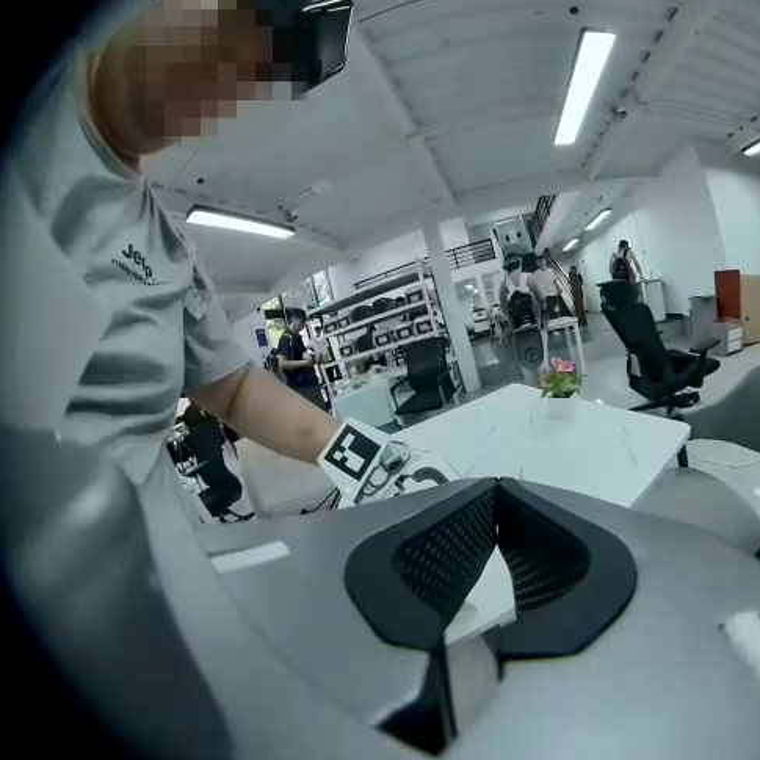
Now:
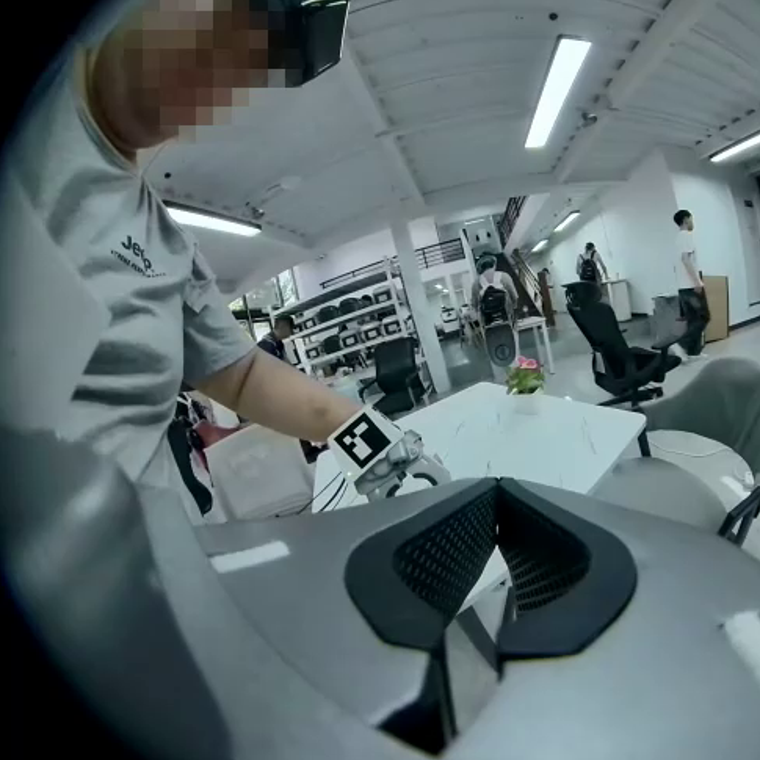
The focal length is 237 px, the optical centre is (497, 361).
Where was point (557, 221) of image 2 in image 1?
[588, 219]
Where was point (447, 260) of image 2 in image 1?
[478, 261]
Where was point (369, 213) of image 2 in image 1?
[400, 215]
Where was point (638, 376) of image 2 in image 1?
[675, 381]
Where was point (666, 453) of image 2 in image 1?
[704, 463]
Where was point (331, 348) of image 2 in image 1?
[364, 346]
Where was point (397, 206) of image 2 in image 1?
[428, 207]
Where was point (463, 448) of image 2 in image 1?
[495, 452]
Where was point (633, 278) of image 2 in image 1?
[668, 277]
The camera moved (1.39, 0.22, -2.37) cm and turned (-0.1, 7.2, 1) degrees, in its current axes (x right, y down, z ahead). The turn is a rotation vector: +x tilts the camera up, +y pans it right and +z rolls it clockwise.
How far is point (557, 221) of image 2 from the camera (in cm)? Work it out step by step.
In image 1: (588, 219)
Lens distortion: too large to triangulate
Estimated depth ≈ 470.6 cm
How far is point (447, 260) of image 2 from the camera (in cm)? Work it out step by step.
In image 1: (478, 261)
Lens distortion: small
Without the rotation = (478, 261) rotated by (0.1, -7.2, -1) degrees = (446, 259)
Disparity in x = 446 - 447 = -1 px, too small to triangulate
Estimated depth ≈ 765.4 cm
